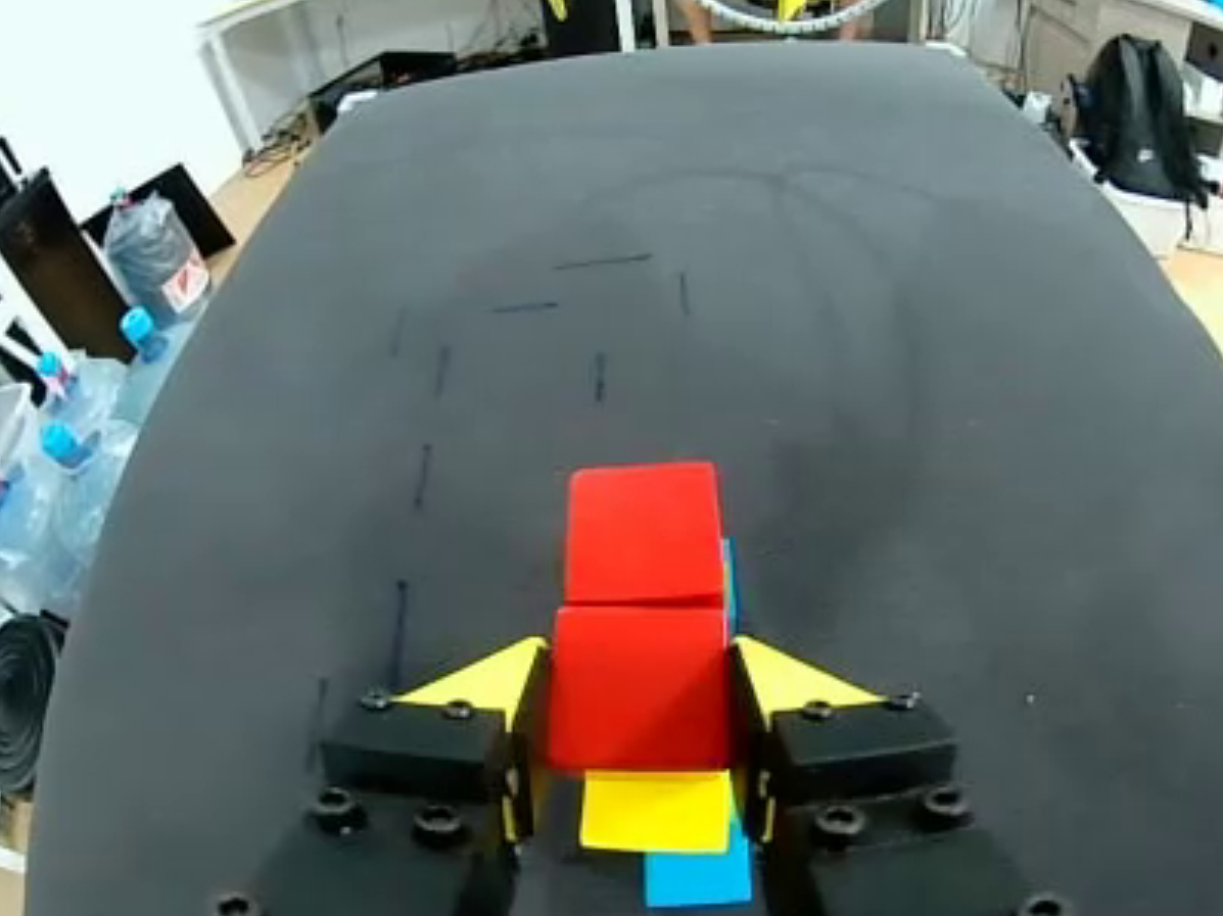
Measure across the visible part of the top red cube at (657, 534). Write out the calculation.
Actual span ≈ 3.0 cm
Opposite edges: (568, 534), (718, 534)
Apparent span = 718 − 568 = 150 px
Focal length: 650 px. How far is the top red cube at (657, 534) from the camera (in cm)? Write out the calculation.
Depth = focal length × actual span / apparent span = 650 × 3.0 / 150 = 13.0 cm
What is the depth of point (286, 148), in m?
2.379
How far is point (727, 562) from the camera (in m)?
0.243
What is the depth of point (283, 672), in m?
0.227
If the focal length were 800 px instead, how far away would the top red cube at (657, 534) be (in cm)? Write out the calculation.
Depth = focal length × actual span / apparent span = 800 × 3.0 / 150 = 16.0 cm
